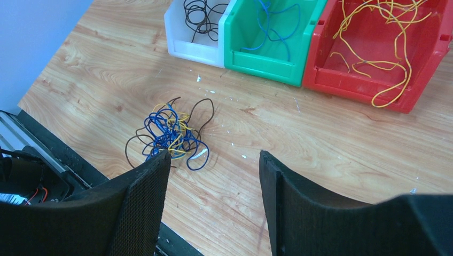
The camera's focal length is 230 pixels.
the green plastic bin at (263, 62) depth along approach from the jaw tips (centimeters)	19.1
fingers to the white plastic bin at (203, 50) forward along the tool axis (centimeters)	24.8
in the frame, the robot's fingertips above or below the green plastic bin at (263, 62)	below
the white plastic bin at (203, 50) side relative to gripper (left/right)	left
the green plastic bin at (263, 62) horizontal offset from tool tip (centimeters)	right 5.9
